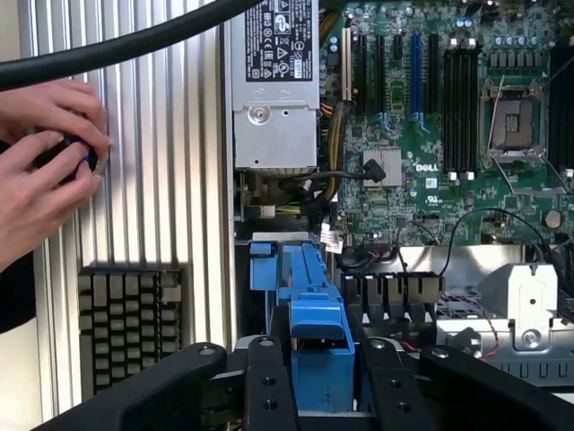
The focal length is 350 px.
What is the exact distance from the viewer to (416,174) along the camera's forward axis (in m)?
0.419

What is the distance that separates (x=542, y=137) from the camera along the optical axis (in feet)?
1.358

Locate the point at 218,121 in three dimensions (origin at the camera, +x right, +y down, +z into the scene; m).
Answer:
(-0.084, -0.120, 0.434)

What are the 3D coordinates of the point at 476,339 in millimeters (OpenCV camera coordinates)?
(156, 99, 287)

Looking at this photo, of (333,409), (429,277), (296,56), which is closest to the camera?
(333,409)

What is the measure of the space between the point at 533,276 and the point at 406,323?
0.132 m

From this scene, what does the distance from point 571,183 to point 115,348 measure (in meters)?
0.583

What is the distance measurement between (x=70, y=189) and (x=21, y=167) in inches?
1.81

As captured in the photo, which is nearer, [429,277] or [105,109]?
[429,277]

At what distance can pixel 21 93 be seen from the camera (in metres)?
0.364

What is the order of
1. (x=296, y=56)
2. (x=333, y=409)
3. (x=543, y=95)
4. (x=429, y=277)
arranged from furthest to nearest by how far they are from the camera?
(x=543, y=95)
(x=429, y=277)
(x=296, y=56)
(x=333, y=409)

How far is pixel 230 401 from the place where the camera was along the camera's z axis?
100 millimetres

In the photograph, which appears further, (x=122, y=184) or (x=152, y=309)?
(x=122, y=184)

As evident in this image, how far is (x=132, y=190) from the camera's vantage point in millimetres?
443

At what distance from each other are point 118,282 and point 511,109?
19.90 inches

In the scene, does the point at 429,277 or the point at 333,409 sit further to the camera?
the point at 429,277

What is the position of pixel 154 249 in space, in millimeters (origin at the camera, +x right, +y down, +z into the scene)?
(-168, 38, 448)

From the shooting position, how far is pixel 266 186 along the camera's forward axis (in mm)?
416

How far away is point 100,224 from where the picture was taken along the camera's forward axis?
1.462 ft

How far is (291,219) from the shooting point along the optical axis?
0.368 m

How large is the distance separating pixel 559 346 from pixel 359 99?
13.04 inches

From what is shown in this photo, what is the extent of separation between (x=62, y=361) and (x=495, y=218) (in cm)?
57.1

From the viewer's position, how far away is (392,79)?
16.19 inches
